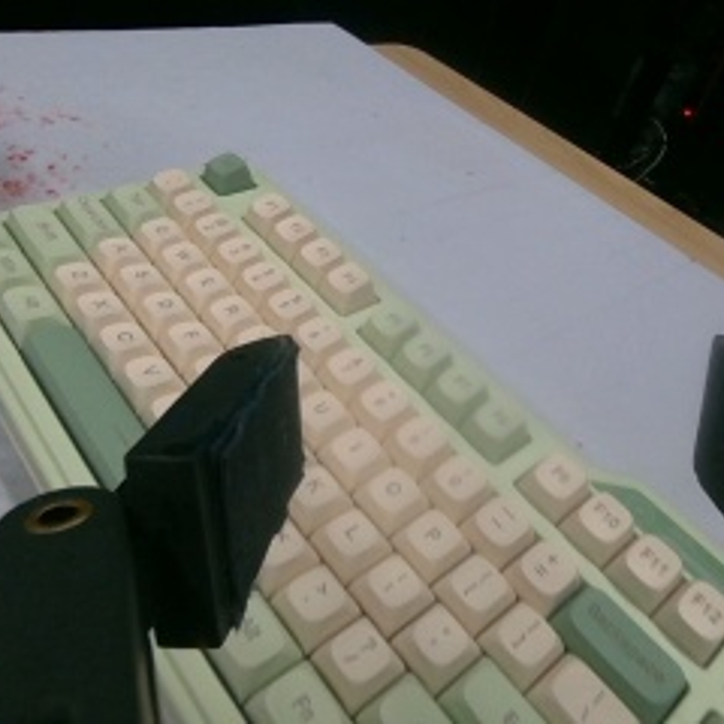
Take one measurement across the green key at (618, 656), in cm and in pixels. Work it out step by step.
Actual span ≈ 1.7 cm
Endpoints: (601, 674), (644, 631)
Apparent span = √((644 - 601)² + (674 - 631)²) = 61 px
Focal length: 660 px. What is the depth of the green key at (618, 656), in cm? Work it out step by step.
Distance = focal length · actual span / apparent span = 660 · 1.7 / 61 = 18.4 cm
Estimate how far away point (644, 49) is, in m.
1.663
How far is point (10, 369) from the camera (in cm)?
21.1
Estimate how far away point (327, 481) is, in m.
0.197
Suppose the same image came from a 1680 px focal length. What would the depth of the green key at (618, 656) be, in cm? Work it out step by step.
Distance = focal length · actual span / apparent span = 1680 · 1.7 / 61 = 46.8 cm
